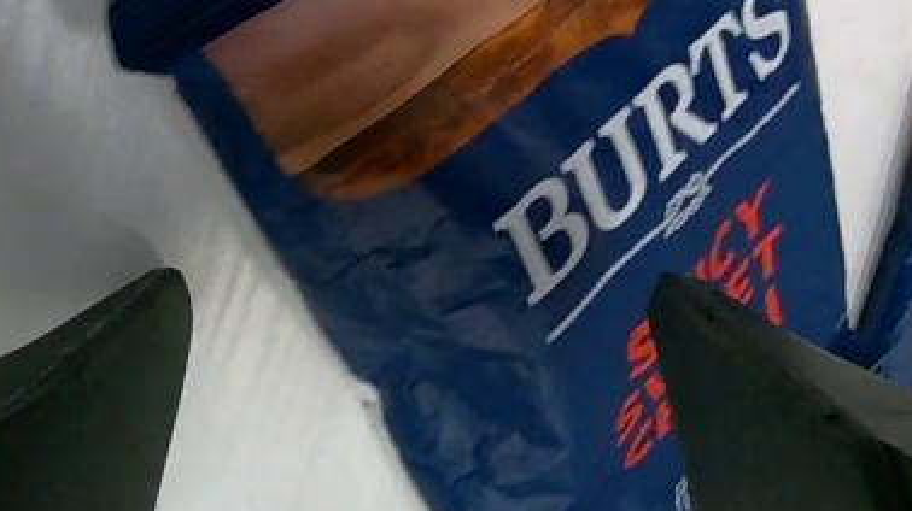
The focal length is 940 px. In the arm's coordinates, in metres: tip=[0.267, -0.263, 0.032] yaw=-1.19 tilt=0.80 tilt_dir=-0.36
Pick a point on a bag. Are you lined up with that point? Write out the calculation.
Bag: pixel (490, 63)
Where the gripper would land if lowered vertically: (426, 304)
Error right in the image ≈ 0.009 m
Error up in the image ≈ 0.038 m
Image right, in the arm's axes = (cos(yaw), sin(yaw)) = (cos(-1.19), sin(-1.19)) = (0.372, -0.928)
Image up, in the arm's axes = (-sin(yaw), cos(yaw)) = (0.928, 0.372)
Move = error right × image right + error up × image up = 0.009 × (0.372, -0.928) + 0.038 × (0.928, 0.372) = (0.039, 0.006) m
Goal = tip + move = (0.267, -0.263) + (0.039, 0.006) = (0.306, -0.257) m
Length of the move = √(0.039² + 0.006²) = 0.039 m
Lined up (within 0.02 m)? 0.039 ≥ 0.02, so no
